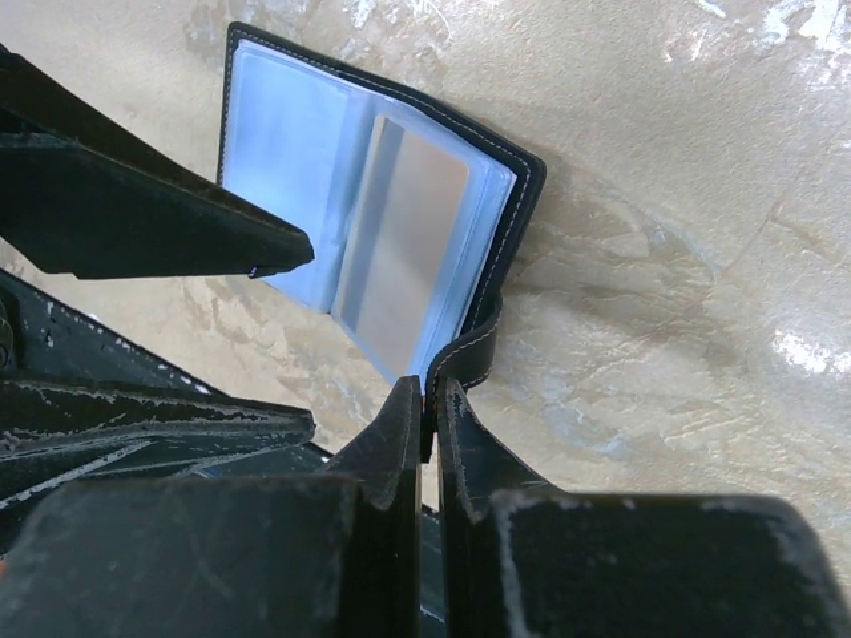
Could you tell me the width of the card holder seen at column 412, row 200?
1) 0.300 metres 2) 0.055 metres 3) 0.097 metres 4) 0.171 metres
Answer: 3
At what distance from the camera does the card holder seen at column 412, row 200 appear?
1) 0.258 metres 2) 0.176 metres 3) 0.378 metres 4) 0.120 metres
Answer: 2
